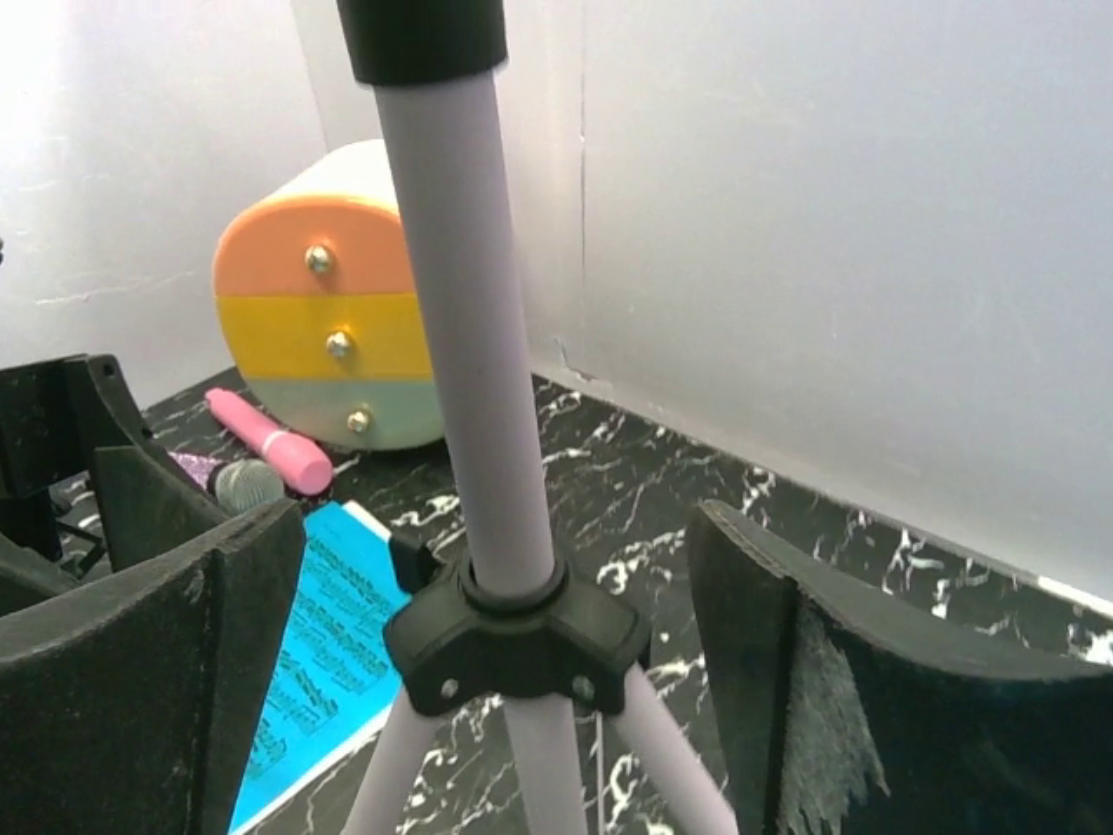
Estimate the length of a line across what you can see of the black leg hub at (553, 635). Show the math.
True size ~ 6.2 cm
Opposite edges: (385, 635), (649, 635)
Size in the image = 649 - 385 = 264 px
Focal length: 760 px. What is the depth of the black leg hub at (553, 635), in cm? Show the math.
Distance = focal length * true size / size in the image = 760 * 6.2 / 264 = 17.8 cm
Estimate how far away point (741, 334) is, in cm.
63.1
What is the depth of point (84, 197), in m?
0.751
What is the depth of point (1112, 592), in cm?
49.6
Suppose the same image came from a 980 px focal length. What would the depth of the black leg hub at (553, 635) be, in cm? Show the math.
Distance = focal length * true size / size in the image = 980 * 6.2 / 264 = 23.0 cm
